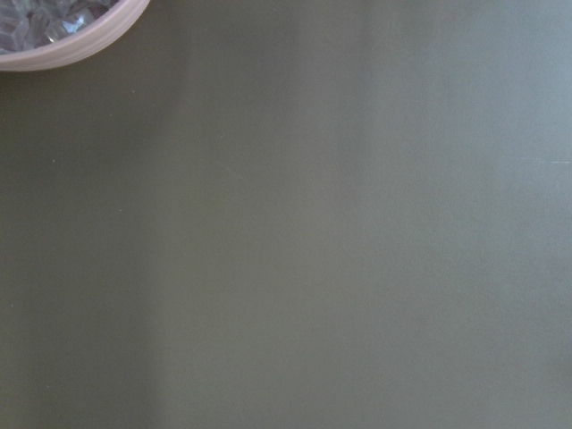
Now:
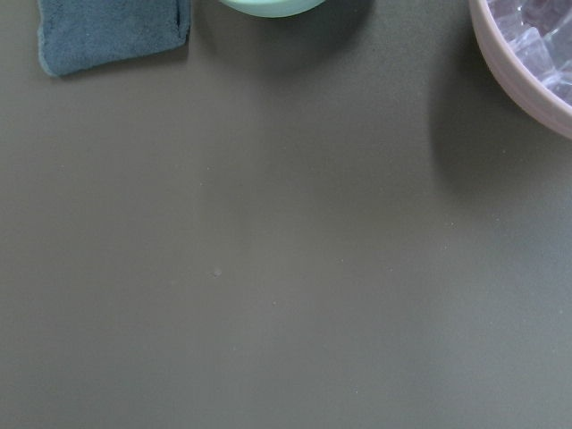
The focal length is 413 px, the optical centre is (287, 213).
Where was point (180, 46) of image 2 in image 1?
out of view
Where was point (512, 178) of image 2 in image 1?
out of view
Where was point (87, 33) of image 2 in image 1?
out of view
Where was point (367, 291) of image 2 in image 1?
out of view
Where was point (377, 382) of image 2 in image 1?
out of view
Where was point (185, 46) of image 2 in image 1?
out of view
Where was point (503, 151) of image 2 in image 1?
out of view
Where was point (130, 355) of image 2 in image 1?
out of view
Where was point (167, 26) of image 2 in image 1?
out of view
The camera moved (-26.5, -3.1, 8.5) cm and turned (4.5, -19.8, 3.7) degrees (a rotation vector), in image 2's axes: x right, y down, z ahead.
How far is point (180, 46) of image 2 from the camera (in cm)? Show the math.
In image 1: out of view, so can't triangulate
Estimated depth ≈ 32.1 cm
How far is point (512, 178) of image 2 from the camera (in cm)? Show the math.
In image 1: out of view, so can't triangulate
Estimated depth ≈ 27.0 cm
